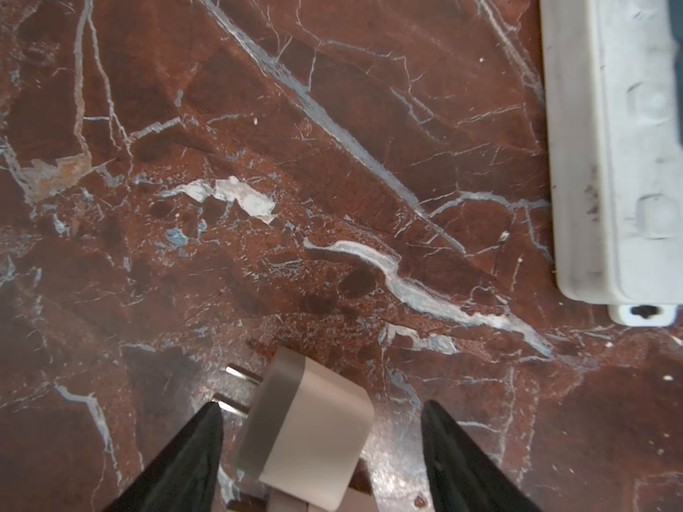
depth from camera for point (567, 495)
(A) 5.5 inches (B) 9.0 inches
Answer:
A
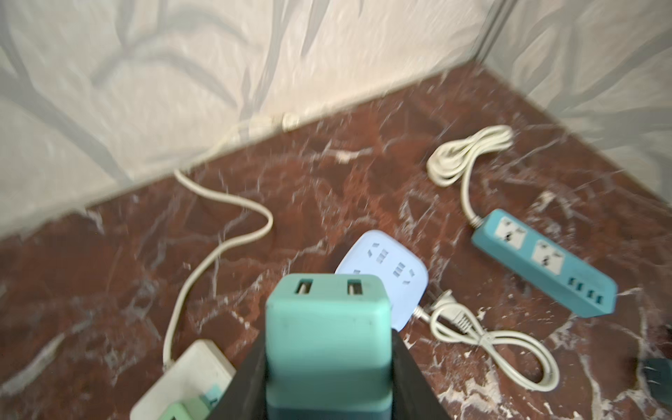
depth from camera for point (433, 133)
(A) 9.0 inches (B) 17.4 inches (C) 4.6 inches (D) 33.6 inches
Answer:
B
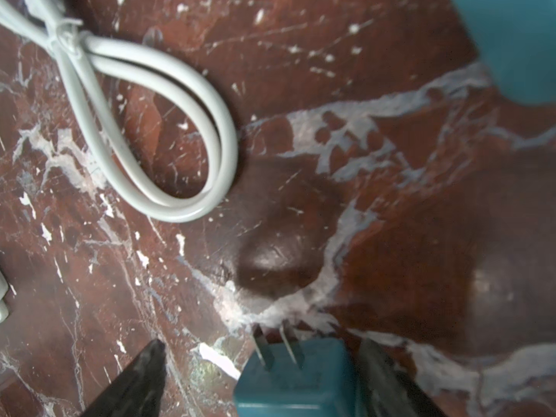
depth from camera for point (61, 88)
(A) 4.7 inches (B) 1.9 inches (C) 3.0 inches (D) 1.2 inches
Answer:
A
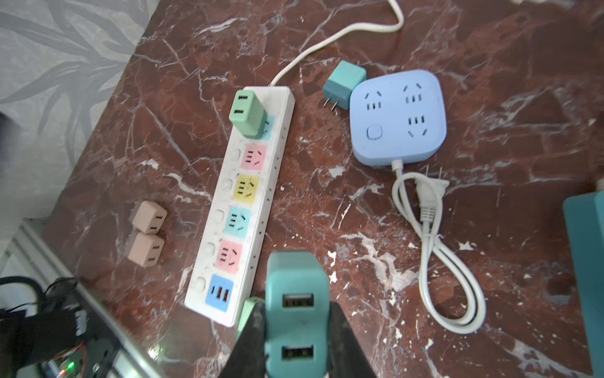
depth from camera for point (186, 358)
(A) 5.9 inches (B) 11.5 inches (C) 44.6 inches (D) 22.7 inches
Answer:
B
